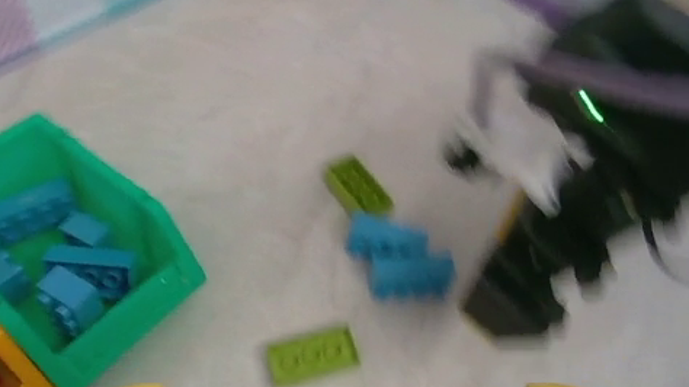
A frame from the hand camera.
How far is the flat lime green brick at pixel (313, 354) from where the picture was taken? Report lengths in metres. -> 0.414 m
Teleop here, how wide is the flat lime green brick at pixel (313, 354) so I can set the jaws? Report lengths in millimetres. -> 33 mm
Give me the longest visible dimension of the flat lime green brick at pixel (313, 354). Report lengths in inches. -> 2.6 in
